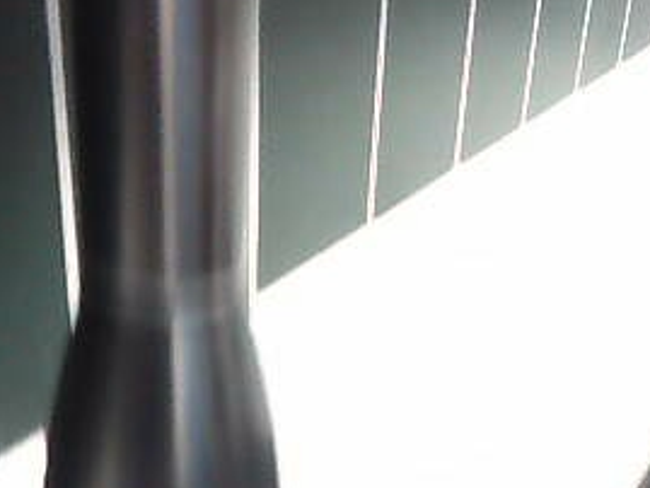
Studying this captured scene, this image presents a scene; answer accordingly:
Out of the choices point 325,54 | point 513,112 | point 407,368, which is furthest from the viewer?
point 513,112

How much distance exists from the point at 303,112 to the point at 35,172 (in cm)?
11.2

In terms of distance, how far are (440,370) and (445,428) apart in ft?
0.138

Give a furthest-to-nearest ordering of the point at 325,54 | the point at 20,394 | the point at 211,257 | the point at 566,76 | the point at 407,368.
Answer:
the point at 566,76, the point at 407,368, the point at 325,54, the point at 20,394, the point at 211,257

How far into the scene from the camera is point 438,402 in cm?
40.6

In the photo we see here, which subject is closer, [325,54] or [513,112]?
[325,54]

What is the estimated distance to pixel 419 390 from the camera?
1.360 ft

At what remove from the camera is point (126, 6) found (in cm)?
14.2

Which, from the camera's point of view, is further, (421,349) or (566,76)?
(566,76)

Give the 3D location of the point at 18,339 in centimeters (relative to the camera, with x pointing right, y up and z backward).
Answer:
(-7.4, -2.3, -27.4)

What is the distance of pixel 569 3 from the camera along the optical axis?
0.552 meters

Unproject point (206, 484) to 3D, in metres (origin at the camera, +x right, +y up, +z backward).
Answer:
(-0.018, -0.038, -0.172)

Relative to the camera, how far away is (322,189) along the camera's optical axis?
38.1 centimetres

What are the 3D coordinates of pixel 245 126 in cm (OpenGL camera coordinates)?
(-1.1, 1.6, -15.8)

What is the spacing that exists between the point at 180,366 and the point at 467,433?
0.241 metres

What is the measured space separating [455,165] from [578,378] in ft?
0.364

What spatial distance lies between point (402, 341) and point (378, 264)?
51 mm

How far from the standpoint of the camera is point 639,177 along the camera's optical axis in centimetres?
65.2

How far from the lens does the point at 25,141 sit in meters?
0.260

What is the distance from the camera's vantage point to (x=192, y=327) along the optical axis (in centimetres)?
16.3

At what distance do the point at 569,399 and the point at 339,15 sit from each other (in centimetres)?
16.9

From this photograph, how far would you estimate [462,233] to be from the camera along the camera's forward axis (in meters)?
0.476

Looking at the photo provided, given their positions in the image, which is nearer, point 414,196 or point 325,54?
point 325,54
